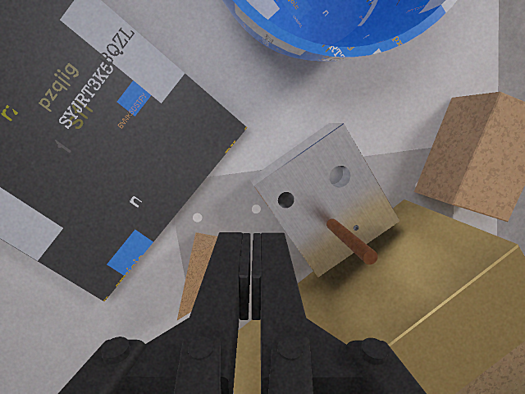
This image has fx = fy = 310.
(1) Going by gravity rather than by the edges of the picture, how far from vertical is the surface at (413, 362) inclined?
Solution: 90°
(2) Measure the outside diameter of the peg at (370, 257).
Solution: 8 millimetres
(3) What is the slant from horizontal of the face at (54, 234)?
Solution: 0°
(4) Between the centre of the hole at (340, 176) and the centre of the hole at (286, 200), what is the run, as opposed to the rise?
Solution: 40 millimetres
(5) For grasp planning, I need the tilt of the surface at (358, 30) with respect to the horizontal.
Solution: 73°
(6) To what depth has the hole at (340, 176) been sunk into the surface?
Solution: 14 millimetres
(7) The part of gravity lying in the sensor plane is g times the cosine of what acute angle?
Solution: 75°
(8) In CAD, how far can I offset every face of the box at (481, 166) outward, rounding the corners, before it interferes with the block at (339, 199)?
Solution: 31 millimetres
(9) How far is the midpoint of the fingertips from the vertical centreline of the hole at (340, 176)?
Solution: 72 millimetres
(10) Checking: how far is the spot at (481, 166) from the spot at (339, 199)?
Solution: 96 millimetres
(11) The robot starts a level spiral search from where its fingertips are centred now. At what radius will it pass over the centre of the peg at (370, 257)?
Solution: 73 millimetres
